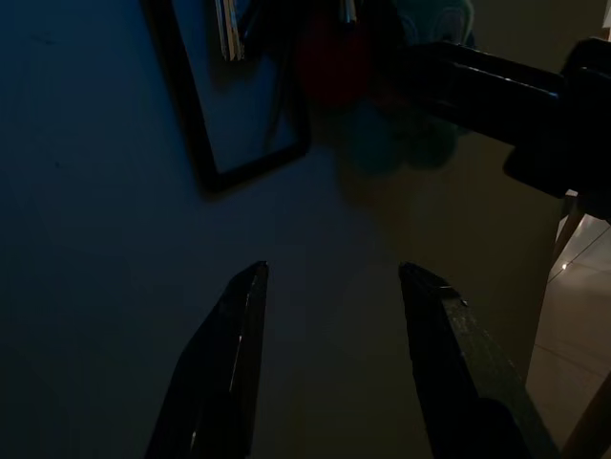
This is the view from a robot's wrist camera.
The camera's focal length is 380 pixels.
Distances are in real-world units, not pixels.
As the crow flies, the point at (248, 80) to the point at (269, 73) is 13mm.
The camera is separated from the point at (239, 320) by 82mm.
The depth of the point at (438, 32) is 202mm.
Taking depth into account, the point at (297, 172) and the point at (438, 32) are 108mm apart.
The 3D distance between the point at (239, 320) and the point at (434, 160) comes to 201mm.
